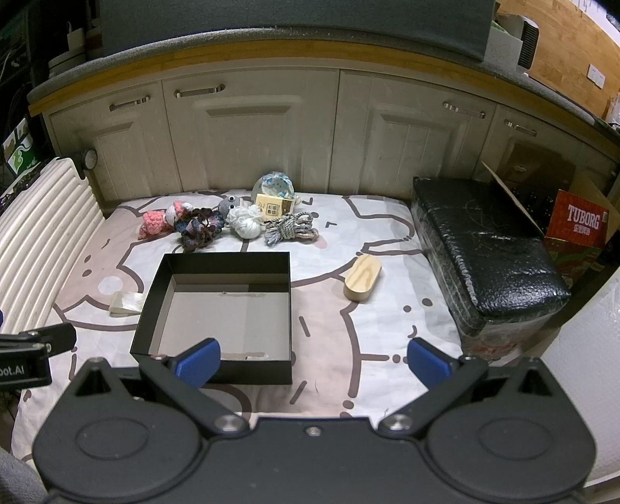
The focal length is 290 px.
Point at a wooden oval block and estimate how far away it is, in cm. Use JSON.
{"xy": [362, 278], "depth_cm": 45.1}
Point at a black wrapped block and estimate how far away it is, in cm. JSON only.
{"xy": [488, 248], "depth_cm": 43.9}
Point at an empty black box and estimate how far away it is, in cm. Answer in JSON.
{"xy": [217, 258], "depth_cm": 41.0}
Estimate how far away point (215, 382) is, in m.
0.328
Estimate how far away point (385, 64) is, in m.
0.403
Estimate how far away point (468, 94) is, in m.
0.447
